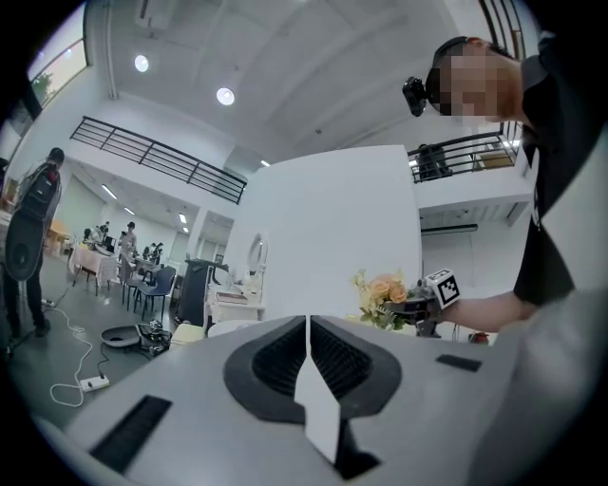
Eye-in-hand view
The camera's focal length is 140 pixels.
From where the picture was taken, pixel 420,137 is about 323 centimeters away.
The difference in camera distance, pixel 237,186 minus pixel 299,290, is 292 centimeters.
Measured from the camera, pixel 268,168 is 281 centimeters away.
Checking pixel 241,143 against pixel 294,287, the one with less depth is pixel 294,287.
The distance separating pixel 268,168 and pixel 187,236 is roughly 648 centimeters.
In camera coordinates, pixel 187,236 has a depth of 625 centimeters.
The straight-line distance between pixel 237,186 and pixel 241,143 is 159 centimeters.
